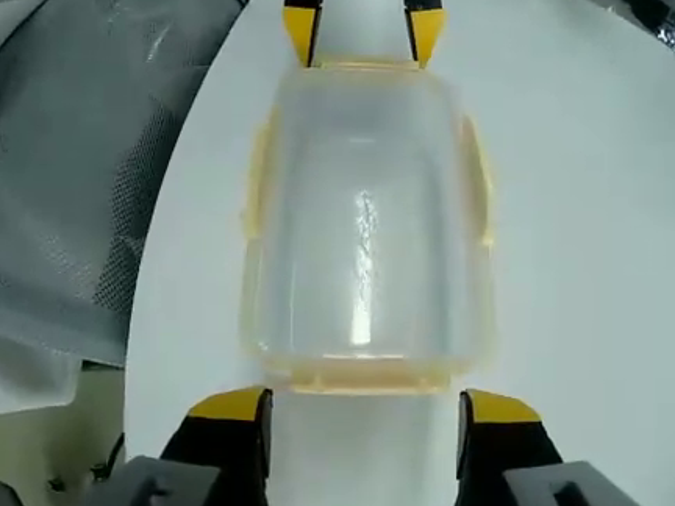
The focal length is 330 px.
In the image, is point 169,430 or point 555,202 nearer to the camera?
point 169,430

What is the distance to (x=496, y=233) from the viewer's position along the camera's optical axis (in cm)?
21.8

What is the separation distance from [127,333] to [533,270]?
0.990 ft

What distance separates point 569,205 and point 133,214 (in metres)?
0.363

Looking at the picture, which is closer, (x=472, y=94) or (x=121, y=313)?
(x=121, y=313)

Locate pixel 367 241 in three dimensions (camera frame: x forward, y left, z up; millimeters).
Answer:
(216, -20, 8)

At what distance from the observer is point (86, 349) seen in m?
0.173

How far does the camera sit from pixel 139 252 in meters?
0.234

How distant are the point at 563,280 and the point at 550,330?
0.041 metres

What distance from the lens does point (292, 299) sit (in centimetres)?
20.4

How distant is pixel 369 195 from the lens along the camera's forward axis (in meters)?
0.228

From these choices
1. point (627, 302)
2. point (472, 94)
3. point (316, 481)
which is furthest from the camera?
point (472, 94)

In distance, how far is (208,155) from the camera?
0.243 meters

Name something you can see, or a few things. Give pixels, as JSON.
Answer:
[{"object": "grey mesh chair", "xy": [60, 192]}]

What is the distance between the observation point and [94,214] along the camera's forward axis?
0.198 meters

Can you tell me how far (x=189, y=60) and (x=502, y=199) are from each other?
0.337m

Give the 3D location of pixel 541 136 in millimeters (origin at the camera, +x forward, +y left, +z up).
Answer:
(249, -188, 106)

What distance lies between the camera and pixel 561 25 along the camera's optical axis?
0.330 metres
